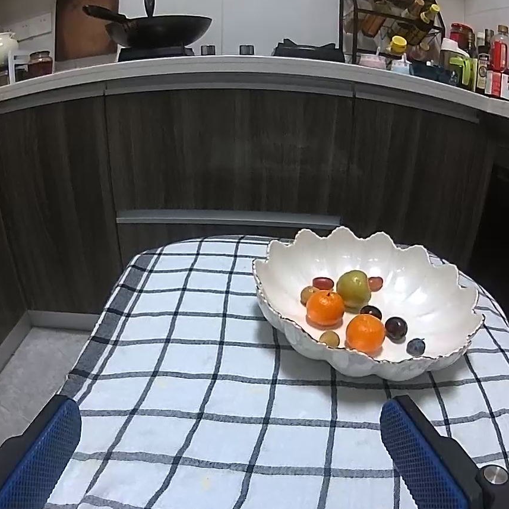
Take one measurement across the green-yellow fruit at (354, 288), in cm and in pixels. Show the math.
Physical size ≈ 4.7 cm
Endpoints: (345, 272), (364, 305)
Apparent size = sqrt((364 - 345)^2 + (305 - 272)^2) = 38 px
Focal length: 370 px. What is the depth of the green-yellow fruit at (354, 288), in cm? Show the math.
Distance from the camera = focal length * physical size / apparent size = 370 * 4.7 / 38 = 45.8 cm
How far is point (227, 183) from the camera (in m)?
0.86
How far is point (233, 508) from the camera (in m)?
0.24
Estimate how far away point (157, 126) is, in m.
0.79
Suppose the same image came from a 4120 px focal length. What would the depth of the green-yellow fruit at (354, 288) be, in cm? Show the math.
Distance from the camera = focal length * physical size / apparent size = 4120 * 4.7 / 38 = 509.6 cm
